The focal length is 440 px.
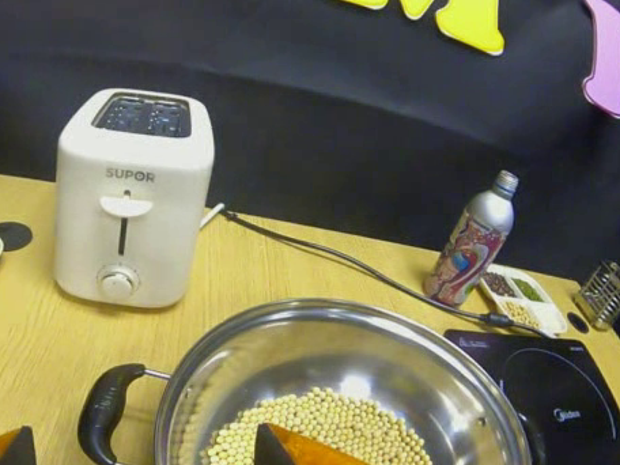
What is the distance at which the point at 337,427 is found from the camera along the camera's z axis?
0.299 metres

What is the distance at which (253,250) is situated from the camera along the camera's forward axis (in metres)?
0.497

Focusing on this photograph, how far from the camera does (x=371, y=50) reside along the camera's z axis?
2.011 feet

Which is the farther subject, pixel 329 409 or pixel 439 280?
pixel 439 280

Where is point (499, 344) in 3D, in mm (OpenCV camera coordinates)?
(208, 123, 414)

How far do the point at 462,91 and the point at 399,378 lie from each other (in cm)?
55.4

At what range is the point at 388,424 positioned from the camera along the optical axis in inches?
12.34

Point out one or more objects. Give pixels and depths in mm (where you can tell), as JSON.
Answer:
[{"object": "pot", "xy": [344, 438], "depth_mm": 291}, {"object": "cooktop", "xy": [569, 424]}]

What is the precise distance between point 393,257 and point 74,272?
0.421m

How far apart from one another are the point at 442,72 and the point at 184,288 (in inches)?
22.39

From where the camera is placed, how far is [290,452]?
129 millimetres

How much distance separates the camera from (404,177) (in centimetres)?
72.1

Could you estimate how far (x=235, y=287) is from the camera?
0.426 metres

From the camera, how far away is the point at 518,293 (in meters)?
0.597

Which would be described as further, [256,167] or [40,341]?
[256,167]

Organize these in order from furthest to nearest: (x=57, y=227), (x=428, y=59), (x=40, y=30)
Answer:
(x=428, y=59) → (x=40, y=30) → (x=57, y=227)

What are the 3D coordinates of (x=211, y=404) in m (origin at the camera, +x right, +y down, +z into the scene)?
(-0.056, 0.124, 0.251)

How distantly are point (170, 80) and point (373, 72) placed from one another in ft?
0.998
